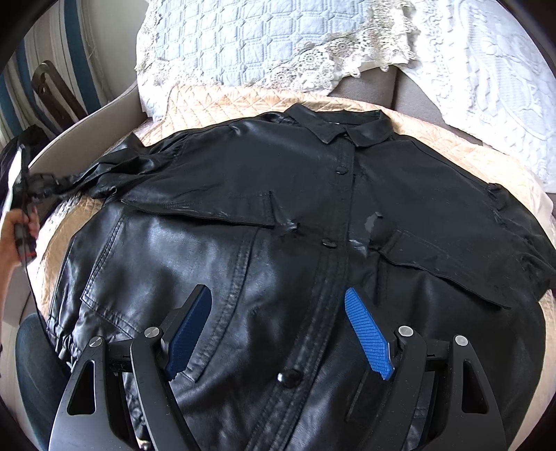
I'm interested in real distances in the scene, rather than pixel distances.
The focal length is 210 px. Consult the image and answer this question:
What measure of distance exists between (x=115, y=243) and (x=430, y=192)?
0.403m

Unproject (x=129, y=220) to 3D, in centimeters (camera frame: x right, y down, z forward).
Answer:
(-16.8, -1.4, 20.1)

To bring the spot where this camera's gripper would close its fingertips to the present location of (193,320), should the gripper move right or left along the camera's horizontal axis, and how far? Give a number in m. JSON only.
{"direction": "left", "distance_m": 0.039}

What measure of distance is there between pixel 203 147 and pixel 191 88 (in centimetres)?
23.0

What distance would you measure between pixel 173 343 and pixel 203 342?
84 mm

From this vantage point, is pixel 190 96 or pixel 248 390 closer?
pixel 248 390

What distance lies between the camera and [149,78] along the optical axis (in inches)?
17.15

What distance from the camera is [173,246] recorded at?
18.5cm

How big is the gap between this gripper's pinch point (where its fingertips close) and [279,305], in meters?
0.024

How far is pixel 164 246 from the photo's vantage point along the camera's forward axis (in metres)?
0.186

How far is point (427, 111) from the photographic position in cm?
31.0

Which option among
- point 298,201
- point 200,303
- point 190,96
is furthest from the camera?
point 190,96

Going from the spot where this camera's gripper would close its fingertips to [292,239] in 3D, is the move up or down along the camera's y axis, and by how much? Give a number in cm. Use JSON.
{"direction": "up", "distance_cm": 3.0}

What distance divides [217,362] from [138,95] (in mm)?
775

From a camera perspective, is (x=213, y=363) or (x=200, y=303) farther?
(x=213, y=363)

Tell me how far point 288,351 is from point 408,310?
0.327 feet

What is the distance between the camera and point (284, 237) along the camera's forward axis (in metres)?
0.179

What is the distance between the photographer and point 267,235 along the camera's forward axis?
0.584 feet

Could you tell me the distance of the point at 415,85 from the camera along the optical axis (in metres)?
0.292

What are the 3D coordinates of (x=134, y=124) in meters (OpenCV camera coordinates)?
(-0.464, -0.352, 0.517)

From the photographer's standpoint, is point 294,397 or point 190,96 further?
point 190,96

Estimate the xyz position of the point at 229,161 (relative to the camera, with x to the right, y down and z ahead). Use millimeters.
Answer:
(-69, -104, 295)

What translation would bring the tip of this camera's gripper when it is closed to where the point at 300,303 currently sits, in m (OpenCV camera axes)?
(0.016, 0.014, 0.018)

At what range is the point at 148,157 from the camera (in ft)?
0.956

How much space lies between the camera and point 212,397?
0.107 metres

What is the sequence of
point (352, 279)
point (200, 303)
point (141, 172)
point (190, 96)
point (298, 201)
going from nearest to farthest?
point (200, 303), point (352, 279), point (298, 201), point (141, 172), point (190, 96)

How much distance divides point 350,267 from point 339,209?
88mm
